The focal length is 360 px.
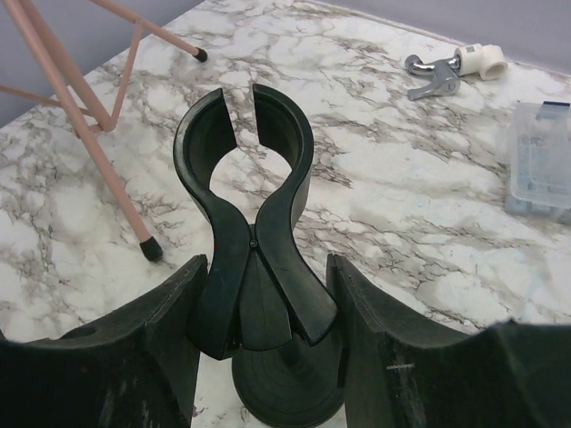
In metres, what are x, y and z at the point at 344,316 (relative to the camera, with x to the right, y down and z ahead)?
(0.019, 0.033, 0.114)

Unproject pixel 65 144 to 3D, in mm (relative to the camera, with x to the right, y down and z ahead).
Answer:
(-342, -109, 551)

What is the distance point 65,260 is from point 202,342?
1.293ft

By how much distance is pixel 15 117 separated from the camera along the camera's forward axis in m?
0.649

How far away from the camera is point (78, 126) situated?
0.354 metres

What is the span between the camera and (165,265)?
400mm

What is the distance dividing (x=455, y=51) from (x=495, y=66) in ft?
0.190

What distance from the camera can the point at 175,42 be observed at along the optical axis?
0.559 meters

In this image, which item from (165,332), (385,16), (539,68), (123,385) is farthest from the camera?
(385,16)

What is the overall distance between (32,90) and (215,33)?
1.153 ft

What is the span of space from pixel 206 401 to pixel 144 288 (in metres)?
0.141

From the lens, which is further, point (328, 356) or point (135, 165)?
point (135, 165)

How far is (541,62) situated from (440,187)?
0.284 meters

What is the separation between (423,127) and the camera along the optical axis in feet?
1.525

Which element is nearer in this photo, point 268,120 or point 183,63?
point 268,120

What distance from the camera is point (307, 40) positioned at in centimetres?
62.0

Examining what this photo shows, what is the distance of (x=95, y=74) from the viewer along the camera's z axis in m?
0.654

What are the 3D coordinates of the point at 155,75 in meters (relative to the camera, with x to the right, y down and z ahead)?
(-0.228, -0.241, 0.622)

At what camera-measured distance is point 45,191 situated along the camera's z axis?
0.497m

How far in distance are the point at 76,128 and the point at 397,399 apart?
0.387 m

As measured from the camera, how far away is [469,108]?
0.474 meters

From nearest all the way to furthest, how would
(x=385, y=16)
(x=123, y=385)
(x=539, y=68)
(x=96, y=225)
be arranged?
(x=123, y=385)
(x=96, y=225)
(x=539, y=68)
(x=385, y=16)

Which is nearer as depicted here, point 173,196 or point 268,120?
point 268,120
